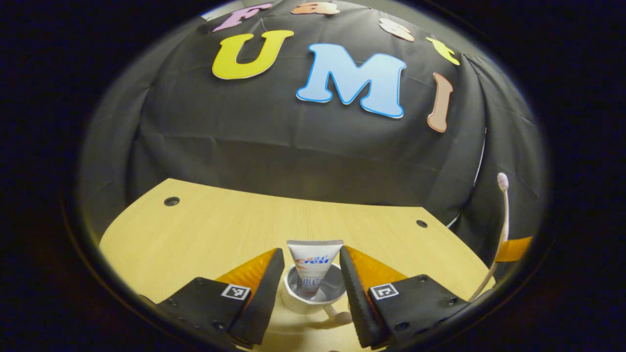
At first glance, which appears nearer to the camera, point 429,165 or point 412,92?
point 412,92

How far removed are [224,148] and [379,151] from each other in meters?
0.62

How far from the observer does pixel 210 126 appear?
491 millimetres

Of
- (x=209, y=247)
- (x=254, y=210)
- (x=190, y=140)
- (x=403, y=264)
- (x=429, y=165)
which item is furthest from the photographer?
(x=429, y=165)

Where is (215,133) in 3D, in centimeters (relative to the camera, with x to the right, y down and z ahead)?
(-38.1, -20.8, 50.5)

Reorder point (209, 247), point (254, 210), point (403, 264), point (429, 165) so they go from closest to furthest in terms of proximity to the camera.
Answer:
point (209, 247) → point (403, 264) → point (254, 210) → point (429, 165)

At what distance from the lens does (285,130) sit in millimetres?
532

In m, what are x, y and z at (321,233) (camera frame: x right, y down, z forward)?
(0.022, 0.164, 0.395)

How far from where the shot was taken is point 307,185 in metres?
0.62

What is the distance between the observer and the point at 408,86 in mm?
461

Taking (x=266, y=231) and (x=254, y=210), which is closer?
(x=266, y=231)

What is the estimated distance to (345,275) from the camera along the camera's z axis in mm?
95

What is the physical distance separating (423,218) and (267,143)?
75.9 centimetres

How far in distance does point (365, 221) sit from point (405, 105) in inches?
22.11

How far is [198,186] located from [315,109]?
553mm

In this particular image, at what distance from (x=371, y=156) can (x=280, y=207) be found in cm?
41.2

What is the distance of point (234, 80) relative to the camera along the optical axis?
432 mm

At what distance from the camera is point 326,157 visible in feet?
1.91

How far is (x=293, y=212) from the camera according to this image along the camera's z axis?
1.567 feet

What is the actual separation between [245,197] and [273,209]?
119mm

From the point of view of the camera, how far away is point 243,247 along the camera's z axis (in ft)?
0.94

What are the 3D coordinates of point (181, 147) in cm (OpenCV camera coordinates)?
(-58.6, -16.4, 49.8)
